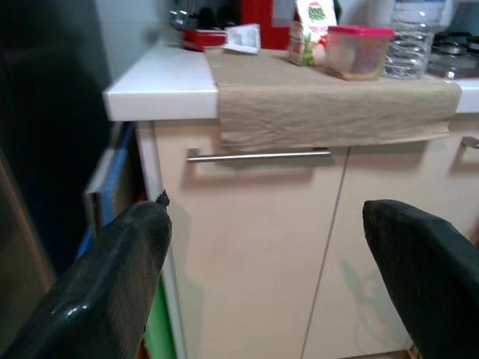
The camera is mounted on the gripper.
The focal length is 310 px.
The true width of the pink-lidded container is 8.6 cm.
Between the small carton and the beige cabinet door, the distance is 36.8 cm.
